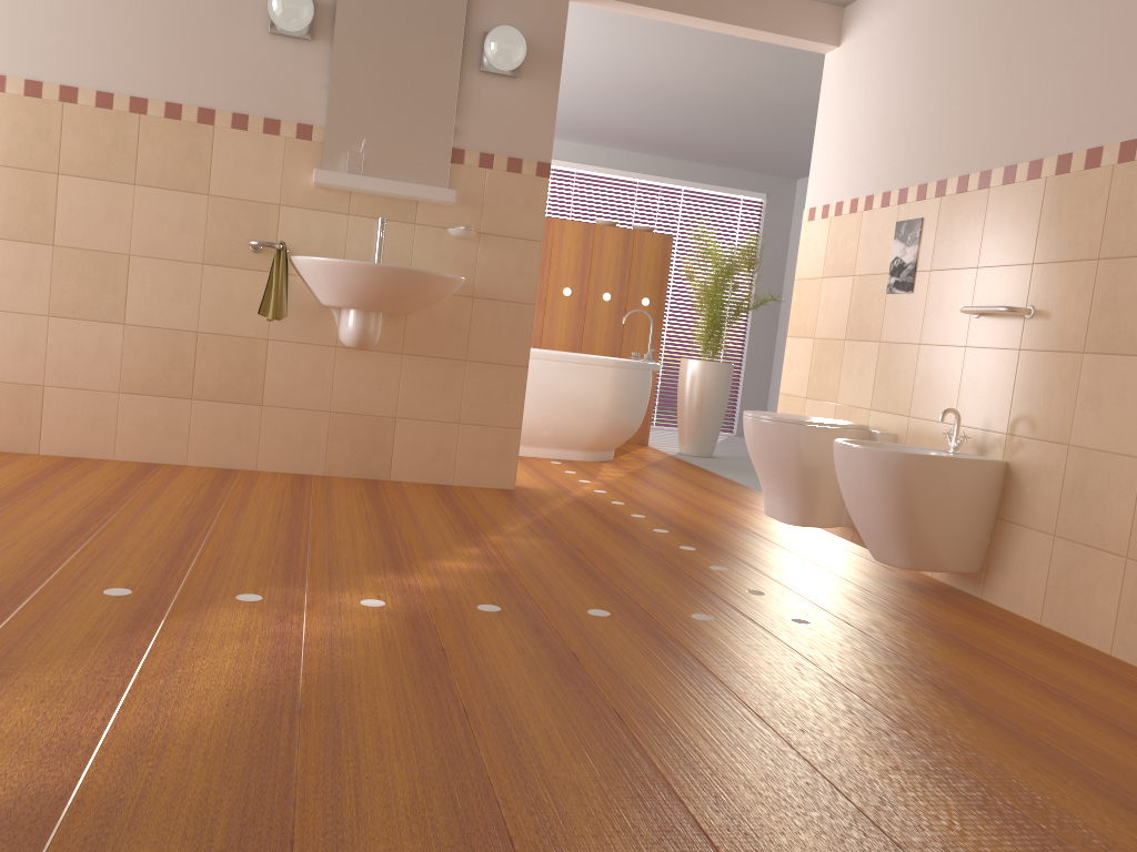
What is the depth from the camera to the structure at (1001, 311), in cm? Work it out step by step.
Edge pixels: (960, 310), (1034, 312)
Actual span across the view ≈ 23.7 cm
Apparent span = √((1034 − 960)² + (312 − 310)²) = 74 px
Focal length ≈ 980 px
Depth = focal length × actual span ÷ apparent span = 980 × 23.7 ÷ 74 = 313.9 cm
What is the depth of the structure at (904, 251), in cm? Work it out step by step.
Edge pixels: (909, 219), (899, 292)
Actual span across the view ≈ 28.0 cm
Apparent span = √((909 − 899)² + (292 − 219)²) = 74 px
Depth = focal length × actual span ÷ apparent span = 980 × 28.0 ÷ 74 = 370.8 cm
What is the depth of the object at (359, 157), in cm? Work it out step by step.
Edge pixels: (365, 138), (361, 175)
Actual span across the view ≈ 14.8 cm
Apparent span = √((365 − 361)² + (175 − 138)²) = 37 px
Depth = focal length × actual span ÷ apparent span = 980 × 14.8 ÷ 37 = 392.0 cm
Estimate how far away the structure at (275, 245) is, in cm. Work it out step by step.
Edge pixels: (249, 246), (286, 247)
Actual span across the view ≈ 14.3 cm
Apparent span = √((286 − 249)² + (247 − 246)²) = 37 px
Depth = focal length × actual span ÷ apparent span = 980 × 14.3 ÷ 37 = 378.8 cm
